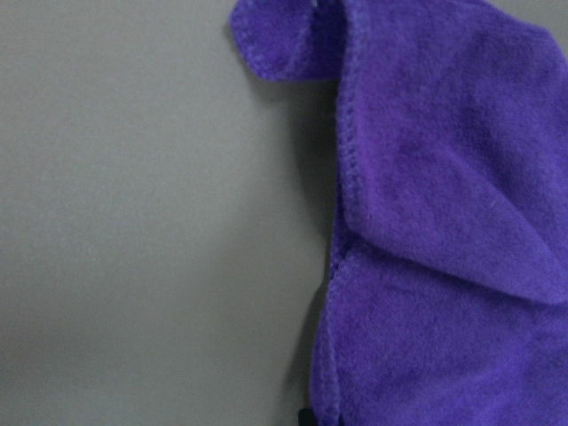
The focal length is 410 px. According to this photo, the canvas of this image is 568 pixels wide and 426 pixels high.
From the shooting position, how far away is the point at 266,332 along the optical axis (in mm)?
148

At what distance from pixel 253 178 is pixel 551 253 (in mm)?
113

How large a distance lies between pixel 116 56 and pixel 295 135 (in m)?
0.062

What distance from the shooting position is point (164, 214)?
0.136 metres

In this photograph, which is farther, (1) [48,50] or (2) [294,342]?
(2) [294,342]

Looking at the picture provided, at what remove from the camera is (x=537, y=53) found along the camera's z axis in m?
0.140

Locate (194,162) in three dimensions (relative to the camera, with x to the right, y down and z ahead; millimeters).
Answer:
(-30, -16, 136)

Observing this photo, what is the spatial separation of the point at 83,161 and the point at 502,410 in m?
0.191

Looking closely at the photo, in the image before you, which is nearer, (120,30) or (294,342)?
(120,30)

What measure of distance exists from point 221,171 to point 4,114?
0.067 meters

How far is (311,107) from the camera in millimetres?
142

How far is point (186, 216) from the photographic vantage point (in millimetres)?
137

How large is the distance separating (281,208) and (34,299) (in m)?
0.085

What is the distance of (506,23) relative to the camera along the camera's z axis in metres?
0.135

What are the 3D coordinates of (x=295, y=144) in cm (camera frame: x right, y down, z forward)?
(0.3, -2.3, 14.2)

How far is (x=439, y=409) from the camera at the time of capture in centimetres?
16.3

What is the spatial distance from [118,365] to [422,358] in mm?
111

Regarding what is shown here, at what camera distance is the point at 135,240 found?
135 millimetres

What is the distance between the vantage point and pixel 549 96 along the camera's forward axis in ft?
0.490

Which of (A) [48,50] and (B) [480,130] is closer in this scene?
(A) [48,50]

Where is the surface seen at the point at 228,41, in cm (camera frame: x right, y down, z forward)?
(-1.8, -5.5, 13.4)
